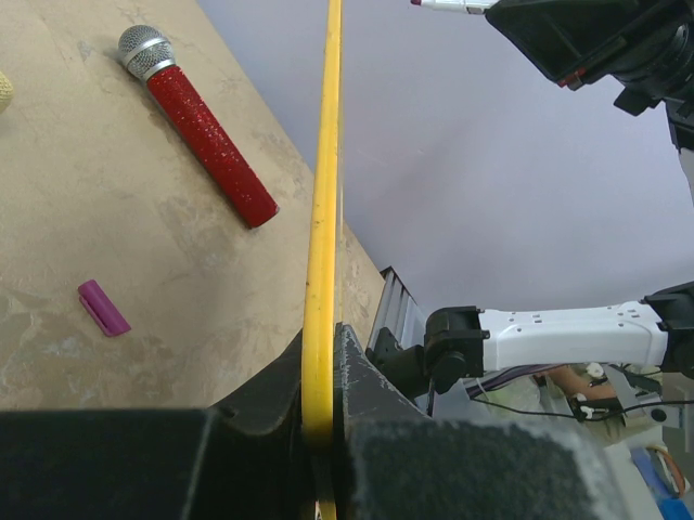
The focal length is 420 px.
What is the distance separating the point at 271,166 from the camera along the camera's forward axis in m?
0.609

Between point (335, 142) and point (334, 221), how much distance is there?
3.1 cm

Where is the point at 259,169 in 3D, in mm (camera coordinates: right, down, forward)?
(-128, -128, 574)

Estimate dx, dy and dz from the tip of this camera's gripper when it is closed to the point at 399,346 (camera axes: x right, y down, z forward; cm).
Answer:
(8.0, 10.5, 51.5)

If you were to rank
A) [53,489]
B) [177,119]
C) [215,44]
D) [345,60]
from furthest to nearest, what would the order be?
[345,60], [215,44], [177,119], [53,489]

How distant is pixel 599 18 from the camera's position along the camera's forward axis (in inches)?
11.06

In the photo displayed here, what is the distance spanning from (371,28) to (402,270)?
1.380 feet

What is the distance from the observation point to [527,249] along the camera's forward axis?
75.9cm

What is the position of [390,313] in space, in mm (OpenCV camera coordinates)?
(62, 85, 717)

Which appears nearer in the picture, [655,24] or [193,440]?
[193,440]

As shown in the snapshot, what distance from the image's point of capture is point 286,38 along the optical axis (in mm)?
680

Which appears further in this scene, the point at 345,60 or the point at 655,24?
the point at 345,60

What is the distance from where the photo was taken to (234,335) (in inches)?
15.07

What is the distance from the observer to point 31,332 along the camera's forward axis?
0.792 feet

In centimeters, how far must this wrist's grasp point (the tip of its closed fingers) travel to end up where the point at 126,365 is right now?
20.1

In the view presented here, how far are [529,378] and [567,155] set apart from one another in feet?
1.624

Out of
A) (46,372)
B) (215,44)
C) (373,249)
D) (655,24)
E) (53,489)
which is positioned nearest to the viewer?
(53,489)

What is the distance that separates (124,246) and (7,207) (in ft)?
0.253

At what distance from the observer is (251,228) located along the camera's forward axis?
1.599 feet

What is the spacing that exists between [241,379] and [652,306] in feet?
1.524

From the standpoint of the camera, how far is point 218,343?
361 millimetres

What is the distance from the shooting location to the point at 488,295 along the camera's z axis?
81.0 cm

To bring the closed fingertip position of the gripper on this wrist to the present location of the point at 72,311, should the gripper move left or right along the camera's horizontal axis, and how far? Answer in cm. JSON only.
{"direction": "left", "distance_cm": 17.2}

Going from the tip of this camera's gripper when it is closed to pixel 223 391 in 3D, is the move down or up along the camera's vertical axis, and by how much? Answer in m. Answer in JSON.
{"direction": "down", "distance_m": 0.080}

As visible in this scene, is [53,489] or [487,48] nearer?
[53,489]

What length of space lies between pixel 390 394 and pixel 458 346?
431 mm

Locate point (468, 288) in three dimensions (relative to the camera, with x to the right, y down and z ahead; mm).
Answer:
(221, 48, 813)
